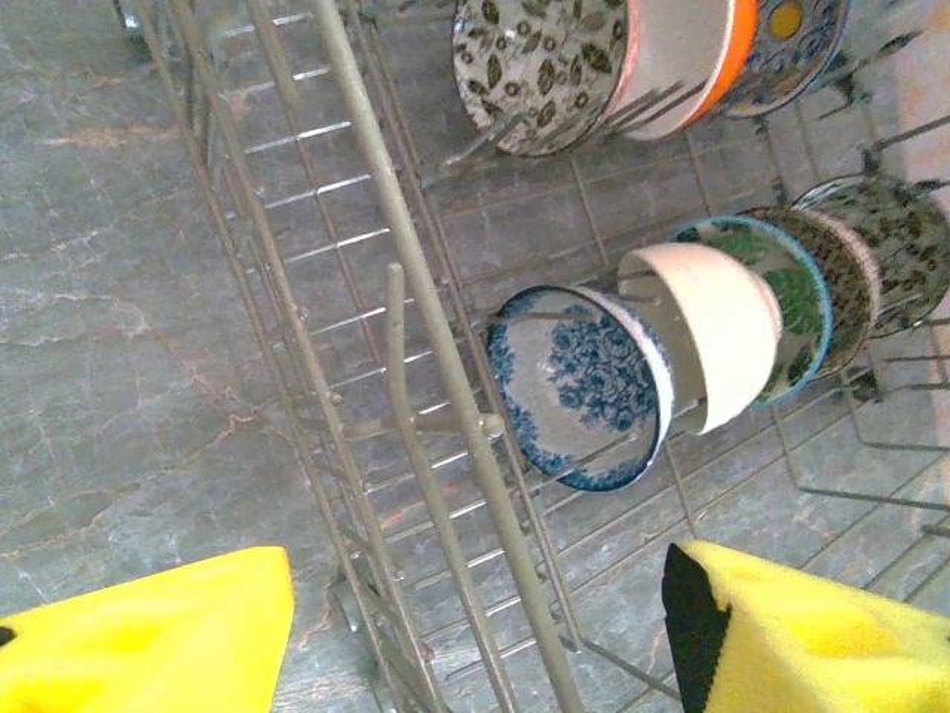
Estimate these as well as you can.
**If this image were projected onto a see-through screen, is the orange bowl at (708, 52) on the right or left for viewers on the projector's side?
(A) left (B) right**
B

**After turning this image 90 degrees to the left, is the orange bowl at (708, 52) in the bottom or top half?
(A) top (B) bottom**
A

